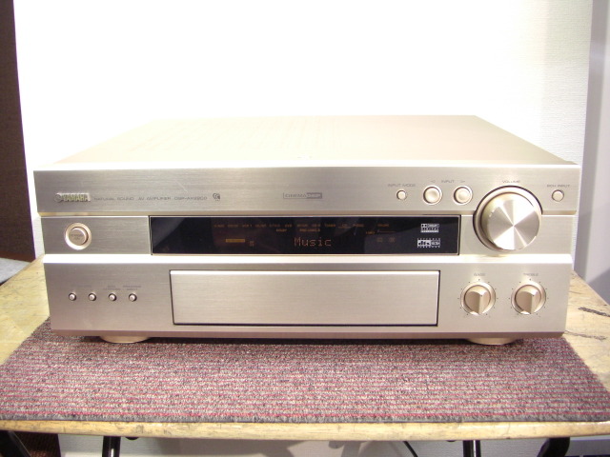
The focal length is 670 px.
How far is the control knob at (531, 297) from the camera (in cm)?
54.7
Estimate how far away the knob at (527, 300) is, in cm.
54.7
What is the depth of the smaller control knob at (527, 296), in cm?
54.7
